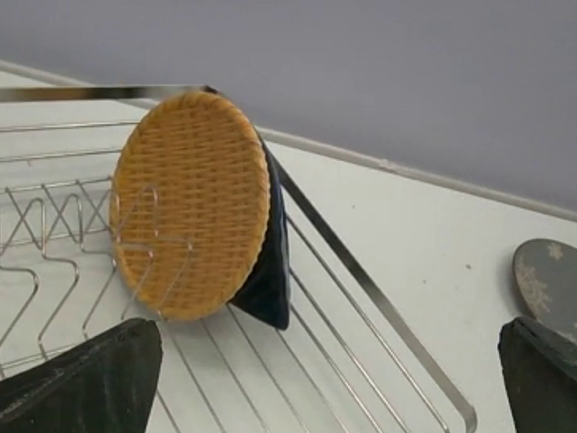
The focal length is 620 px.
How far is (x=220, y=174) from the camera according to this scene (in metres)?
0.473

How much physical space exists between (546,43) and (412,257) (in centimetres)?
31.8

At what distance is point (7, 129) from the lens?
63.6 cm

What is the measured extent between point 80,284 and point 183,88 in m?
0.236

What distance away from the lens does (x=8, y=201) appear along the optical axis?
0.569 metres

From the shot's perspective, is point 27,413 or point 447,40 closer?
point 27,413

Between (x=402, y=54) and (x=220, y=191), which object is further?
(x=402, y=54)

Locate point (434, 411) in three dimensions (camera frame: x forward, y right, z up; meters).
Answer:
(0.528, 0.129, -0.171)

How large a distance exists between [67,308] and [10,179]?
15.3 centimetres

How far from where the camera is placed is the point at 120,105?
0.725 m

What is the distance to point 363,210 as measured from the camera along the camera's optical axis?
73.9 centimetres

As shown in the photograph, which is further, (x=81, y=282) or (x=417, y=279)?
(x=417, y=279)

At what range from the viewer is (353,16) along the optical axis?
72.0 centimetres

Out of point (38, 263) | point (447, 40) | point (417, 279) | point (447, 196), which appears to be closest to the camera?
point (38, 263)

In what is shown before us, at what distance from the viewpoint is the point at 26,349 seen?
0.468m

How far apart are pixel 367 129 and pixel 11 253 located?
47.0cm

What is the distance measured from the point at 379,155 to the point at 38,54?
430 millimetres

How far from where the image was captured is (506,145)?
33.74 inches

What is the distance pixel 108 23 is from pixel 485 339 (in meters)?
0.534

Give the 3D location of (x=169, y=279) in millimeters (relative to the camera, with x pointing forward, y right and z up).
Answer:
(499, -93, -50)

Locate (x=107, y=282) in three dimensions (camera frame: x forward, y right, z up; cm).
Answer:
(53.5, -15.0, -5.6)

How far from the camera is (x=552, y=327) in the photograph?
68.9 centimetres

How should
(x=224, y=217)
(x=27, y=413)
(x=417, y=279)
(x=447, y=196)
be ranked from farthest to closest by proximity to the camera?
(x=447, y=196) → (x=417, y=279) → (x=224, y=217) → (x=27, y=413)
